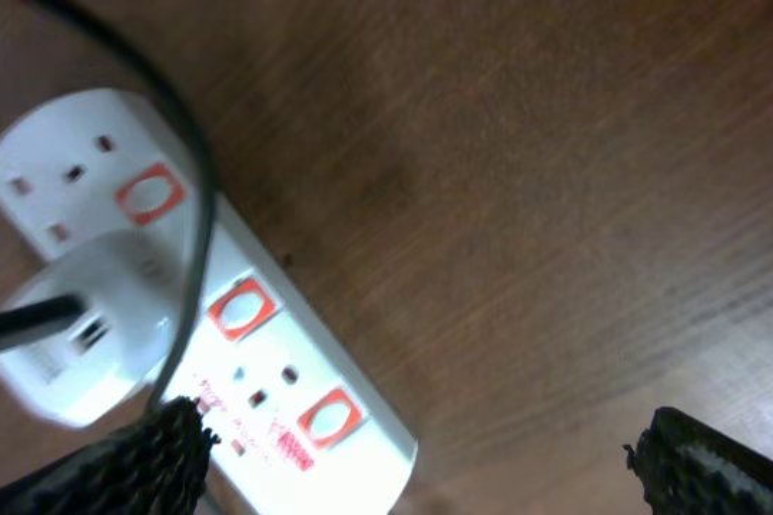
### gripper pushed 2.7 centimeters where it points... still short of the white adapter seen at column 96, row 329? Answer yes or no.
Yes

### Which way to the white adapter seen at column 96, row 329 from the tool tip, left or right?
Left

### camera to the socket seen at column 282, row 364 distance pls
About 17.9 centimeters

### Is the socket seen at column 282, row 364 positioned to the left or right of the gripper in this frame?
Left

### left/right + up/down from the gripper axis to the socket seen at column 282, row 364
Left 5.6 centimeters, down 4.1 centimeters

